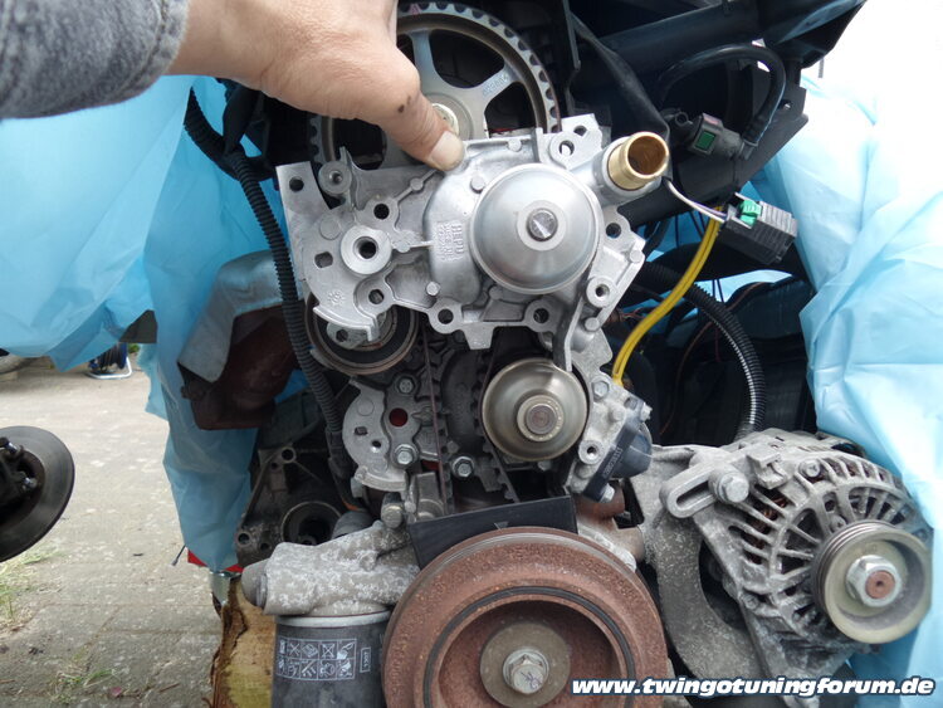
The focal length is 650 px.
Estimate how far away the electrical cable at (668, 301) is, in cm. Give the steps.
Edge pixels: (720, 224), (613, 379)
Real size ≈ 11.8 cm
Size in pixels = √((720 − 613)² + (379 − 224)²) = 188 px
Distance = focal length × real size ÷ size in pixels = 650 × 11.8 ÷ 188 = 40.8 cm
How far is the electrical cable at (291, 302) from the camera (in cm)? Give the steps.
Edge pixels: (239, 90), (345, 486)
Real size ≈ 28.2 cm
Size in pixels = √((345 − 239)² + (486 − 90)²) = 410 px
Distance = focal length × real size ÷ size in pixels = 650 × 28.2 ÷ 410 = 44.7 cm
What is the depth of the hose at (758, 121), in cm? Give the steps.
Edge pixels: (669, 67), (764, 133)
Real size ≈ 8.5 cm
Size in pixels = √((764 − 669)² + (133 − 67)²) = 116 px
Distance = focal length × real size ÷ size in pixels = 650 × 8.5 ÷ 116 = 47.6 cm
